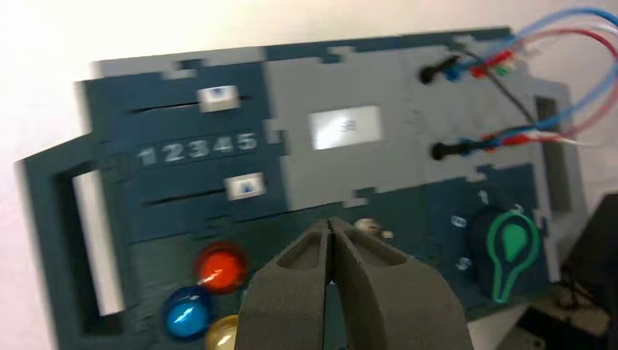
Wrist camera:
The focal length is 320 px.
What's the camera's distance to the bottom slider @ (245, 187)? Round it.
approx. 20 cm
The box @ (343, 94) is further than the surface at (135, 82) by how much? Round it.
approx. 3 cm
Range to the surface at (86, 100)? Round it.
approx. 18 cm
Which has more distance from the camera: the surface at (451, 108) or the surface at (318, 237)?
the surface at (451, 108)
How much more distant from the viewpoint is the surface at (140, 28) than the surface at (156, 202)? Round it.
approx. 4 cm
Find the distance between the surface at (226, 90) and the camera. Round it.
approx. 18 cm
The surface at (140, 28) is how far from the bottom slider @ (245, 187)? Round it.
approx. 14 cm
